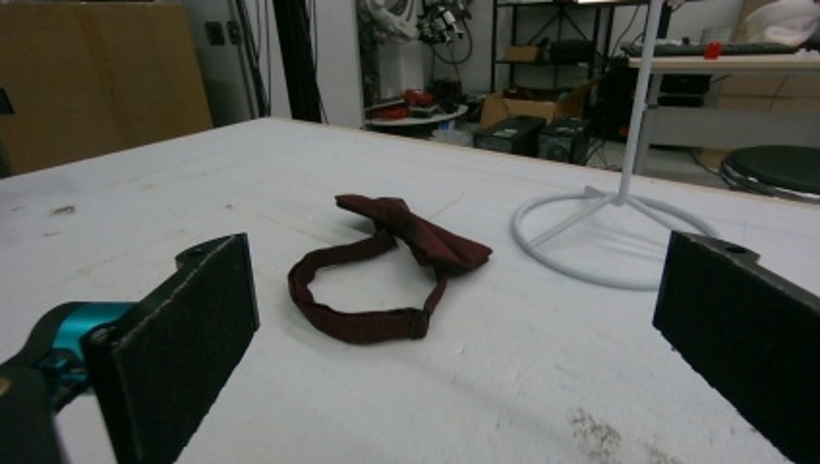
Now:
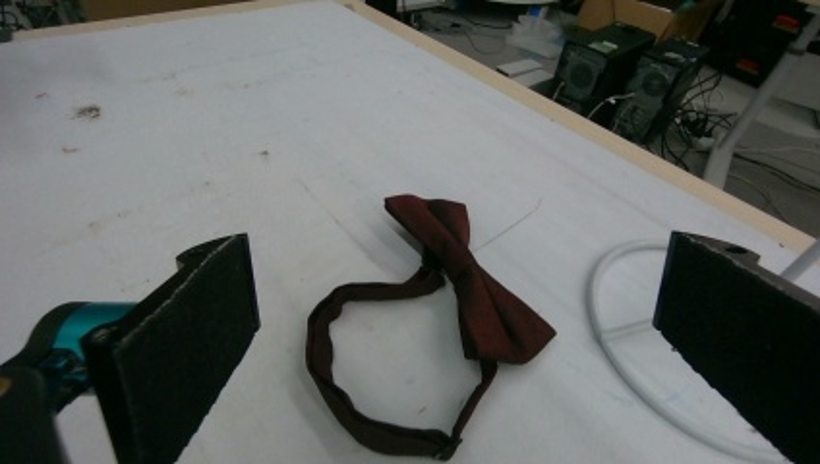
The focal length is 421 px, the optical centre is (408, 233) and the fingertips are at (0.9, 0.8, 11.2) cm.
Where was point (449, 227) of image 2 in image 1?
[391, 203]
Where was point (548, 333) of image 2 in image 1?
[485, 251]
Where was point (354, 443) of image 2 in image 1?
[344, 345]
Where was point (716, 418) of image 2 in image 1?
[630, 274]
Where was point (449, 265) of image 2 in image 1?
[397, 227]
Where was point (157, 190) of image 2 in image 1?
[137, 242]
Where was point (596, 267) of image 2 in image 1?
[515, 215]
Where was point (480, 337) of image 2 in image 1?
[428, 249]
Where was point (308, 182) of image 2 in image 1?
[270, 215]
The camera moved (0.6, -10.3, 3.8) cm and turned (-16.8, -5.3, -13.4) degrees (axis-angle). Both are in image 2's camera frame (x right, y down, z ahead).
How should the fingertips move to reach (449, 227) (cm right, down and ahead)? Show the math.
Same point in image 1: (391, 203)
Lens distortion: small
With the camera's turn undone = (391, 203) rotated by (16.8, 5.3, 13.4) degrees = (453, 75)
Disparity in y = 75 - 227 = -152 px
Pixels from centre = 75 - 233 = -158 px
Depth = (focal length * move down - pixels from centre * move ahead) / disparity = (421 * (-10.3) - (-158) * 3.8) / (-152) = (-4336.3 - (-600.4)) / (-152) = -3735.9 / (-152) = 24.6 cm
Right of the camera = (x - centre x) * depth / focal length = (449 - 408) * 24.6 / 421 = 2.4 cm
Down from the camera = (y - centre y) * depth / focal length = (227 - 233) * 24.6 / 421 = -0.4 cm
Offset = (right, down, depth) - fingertips = (2.4, -0.4, 24.6) - (0.9, 0.8, 11.2) = (1.5, -1.2, 13.4) cm
Would the fingertips close on that exact spot? no
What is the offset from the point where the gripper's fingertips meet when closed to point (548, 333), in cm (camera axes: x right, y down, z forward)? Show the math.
Same point in image 1: (485, 251)
Lens distortion: small
With the camera's turn undone = (485, 251) rotated by (16.8, 5.3, 13.4) degrees = (537, 149)
Disparity in y = 149 - 333 = -184 px
Pixels from centre = 149 - 233 = -84 px
Depth = (focal length * move down - pixels from centre * move ahead) / disparity = (421 * (-10.3) - (-84) * 3.8) / (-184) = (-4336.3 - (-319.2)) / (-184) = -4017.1 / (-184) = 21.8 cm
Right of the camera = (x - centre x) * depth / focal length = (548 - 408) * 21.8 / 421 = 7.2 cm
Down from the camera = (y - centre y) * depth / focal length = (333 - 233) * 21.8 / 421 = 5.2 cm
Offset = (right, down, depth) - fingertips = (7.2, 5.2, 21.8) - (0.9, 0.8, 11.2) = (6.3, 4.4, 10.6) cm
Would the fingertips close on that exact spot? no
